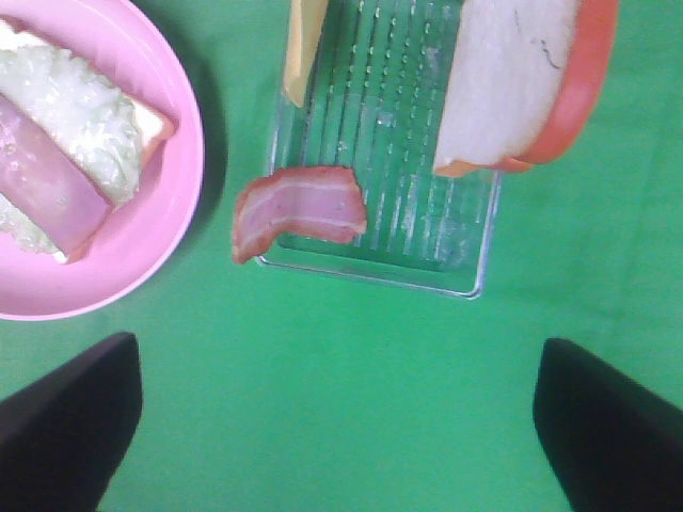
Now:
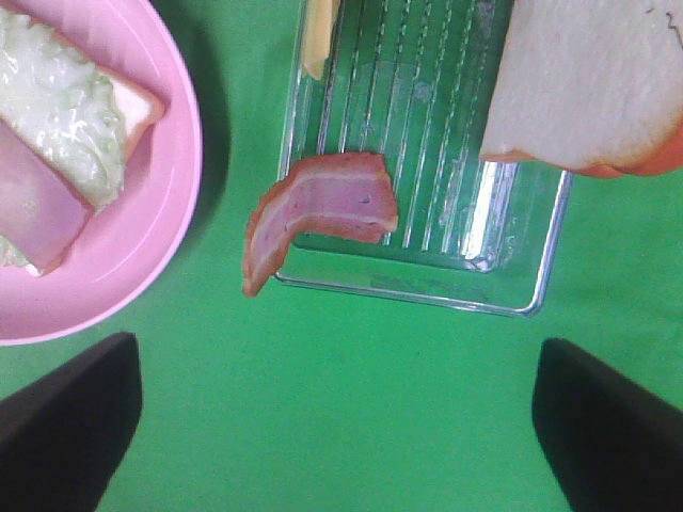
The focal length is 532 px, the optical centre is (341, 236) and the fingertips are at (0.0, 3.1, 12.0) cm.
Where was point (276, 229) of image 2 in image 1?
[262, 219]
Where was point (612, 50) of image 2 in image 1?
[512, 72]
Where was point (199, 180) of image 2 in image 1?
[200, 183]
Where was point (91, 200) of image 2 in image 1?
[111, 198]
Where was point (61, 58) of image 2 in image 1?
[94, 83]
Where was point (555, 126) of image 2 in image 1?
[480, 136]
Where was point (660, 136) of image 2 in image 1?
[539, 127]
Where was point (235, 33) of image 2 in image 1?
[233, 70]
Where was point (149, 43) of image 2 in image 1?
[165, 75]
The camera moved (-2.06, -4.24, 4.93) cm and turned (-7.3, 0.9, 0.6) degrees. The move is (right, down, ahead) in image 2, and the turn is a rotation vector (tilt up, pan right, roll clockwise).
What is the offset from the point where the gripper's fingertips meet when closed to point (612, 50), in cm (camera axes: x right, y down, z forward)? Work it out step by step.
Match in image 1: (512, 72)
Lens distortion: small
Corrected for the turn = (512, 72) rotated by (7.3, -0.9, -0.6) degrees = (509, -6)
Parallax in x = 509 - 612 = -103 px
Pixels from centre = 509 - 341 = 168 px
Depth = (focal length * move right - pixels from centre * move ahead) / parallax = (532 * (-2.06) - 168 * 4.93) / (-103) = (-1095.92 - 828.24) / (-103) = -1924.16 / (-103) = 18.7 cm
Right of the camera = (x - centre x) * depth / focal length = (612 - 341) * 18.7 / 532 = 9.5 cm
Down from the camera = (y - centre y) * depth / focal length = (50 - 236) * 18.7 / 532 = -6.5 cm
From the fingertips = (right, down, depth) - fingertips = (9.5, -6.5, 18.7) - (0.0, 3.1, 12.0) = (9.5, -9.6, 6.7) cm
If I closed now, would that point be between the fingertips? no
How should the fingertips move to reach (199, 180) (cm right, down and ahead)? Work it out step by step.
Match in image 1: (200, 183)
Lens distortion: small
Corrected for the turn = (200, 183) rotated by (7.3, -0.9, -0.6) degrees = (187, 114)
Parallax in y = 114 - 180 = -66 px
Pixels from centre = 114 - 236 = -122 px
Depth = (focal length * move down - pixels from centre * move ahead) / parallax = (532 * (-4.24) - (-122) * 4.93) / (-66) = (-2255.68 - (-601.46)) / (-66) = -1654.22 / (-66) = 25.1 cm
Right of the camera = (x - centre x) * depth / focal length = (199 - 341) * 25.1 / 532 = -6.7 cm
Down from the camera = (y - centre y) * depth / focal length = (180 - 236) * 25.1 / 532 = -2.6 cm
From the fingertips = (right, down, depth) - fingertips = (-6.7, -2.6, 25.1) - (0.0, 3.1, 12.0) = (-6.7, -5.7, 13.1) cm
If I closed now, would that point be between the fingertips? no
